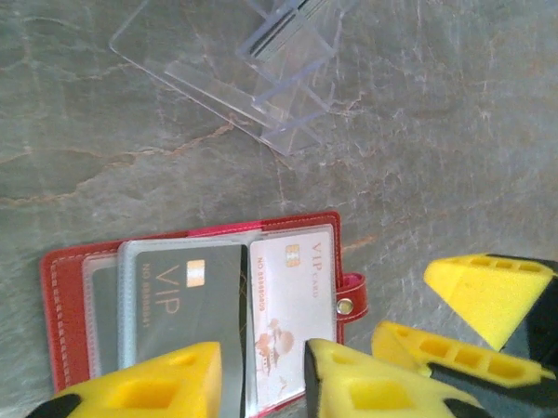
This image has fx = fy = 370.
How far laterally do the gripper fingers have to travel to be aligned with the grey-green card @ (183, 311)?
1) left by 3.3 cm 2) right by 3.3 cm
1) left by 3.3 cm

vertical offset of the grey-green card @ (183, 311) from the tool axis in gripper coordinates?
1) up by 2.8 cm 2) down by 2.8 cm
2) down by 2.8 cm

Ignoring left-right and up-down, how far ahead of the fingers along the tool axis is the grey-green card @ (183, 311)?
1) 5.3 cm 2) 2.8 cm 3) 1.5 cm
1) 5.3 cm

